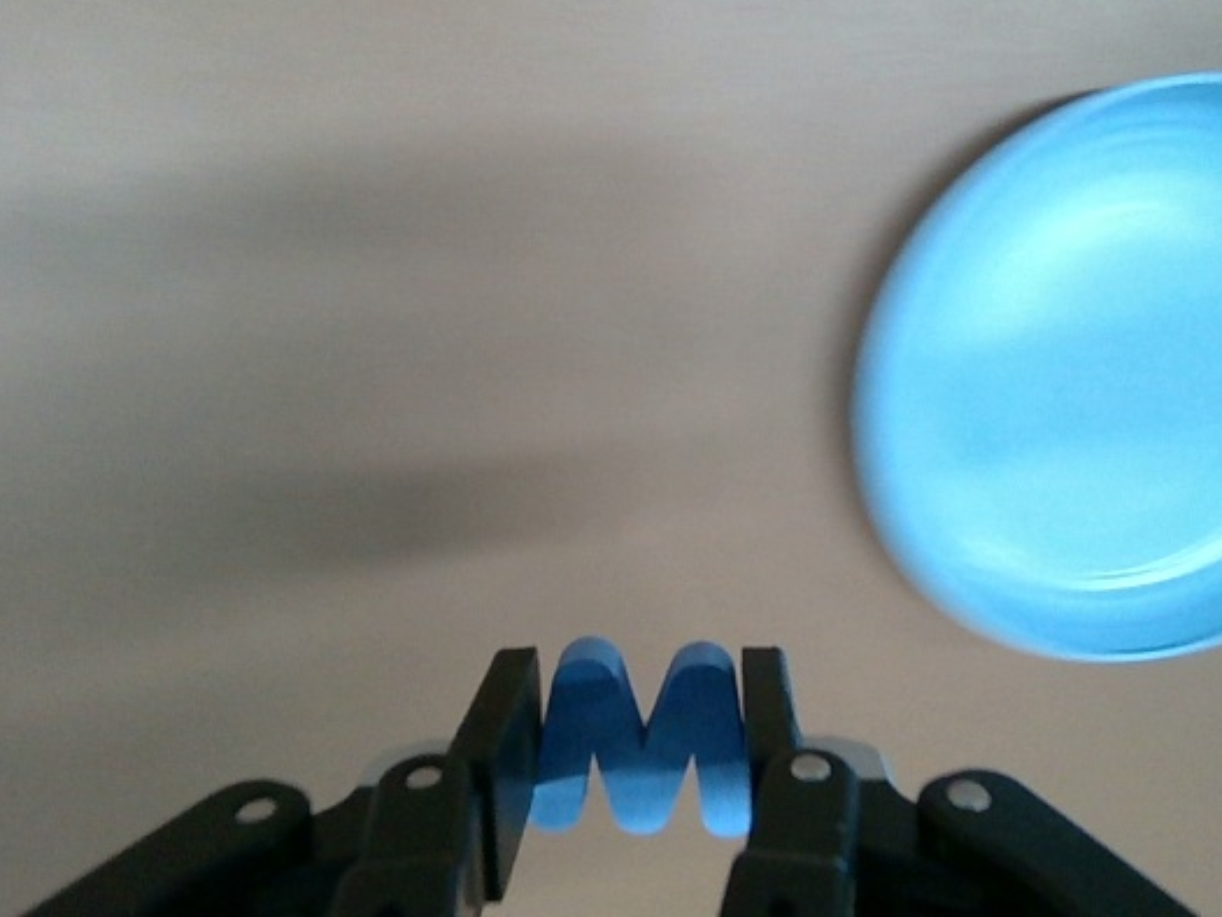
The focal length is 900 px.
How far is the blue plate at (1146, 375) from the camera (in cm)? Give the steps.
True size ~ 19.8 cm
Edges: (1146, 82), (1146, 657)
Apparent size = 657 - 82 = 575 px
Depth = focal length * true size / apparent size = 900 * 19.8 / 575 = 31.0 cm
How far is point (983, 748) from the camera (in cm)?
35.2
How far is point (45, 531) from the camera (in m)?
0.296
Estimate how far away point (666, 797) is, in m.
0.144
